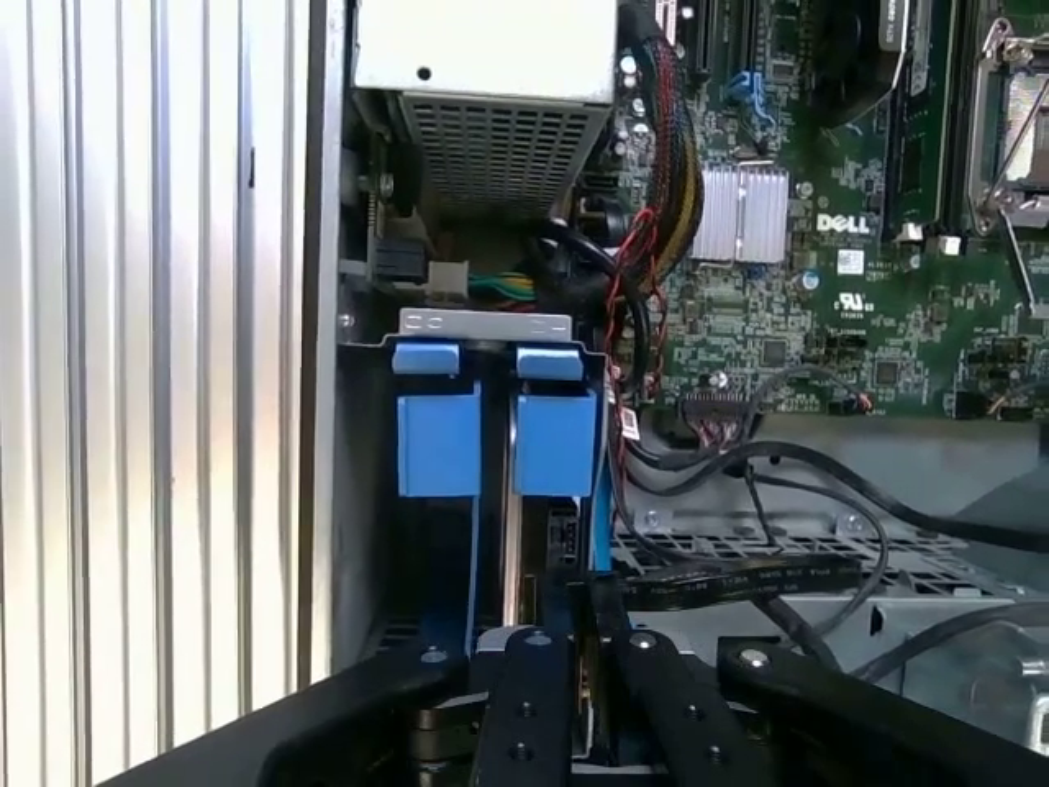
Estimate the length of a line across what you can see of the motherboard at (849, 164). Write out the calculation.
Physical size ~ 14.9 cm
Edges: (849, 40), (849, 381)
Apparent size = 381 - 40 = 341 px
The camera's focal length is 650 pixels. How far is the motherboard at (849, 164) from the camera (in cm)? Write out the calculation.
Depth = focal length * physical size / apparent size = 650 * 14.9 / 341 = 28.4 cm
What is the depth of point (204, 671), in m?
0.32
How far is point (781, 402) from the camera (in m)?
0.31
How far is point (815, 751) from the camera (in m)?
0.09
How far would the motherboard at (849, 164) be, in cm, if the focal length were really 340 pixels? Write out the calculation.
Depth = focal length * physical size / apparent size = 340 * 14.9 / 341 = 14.9 cm
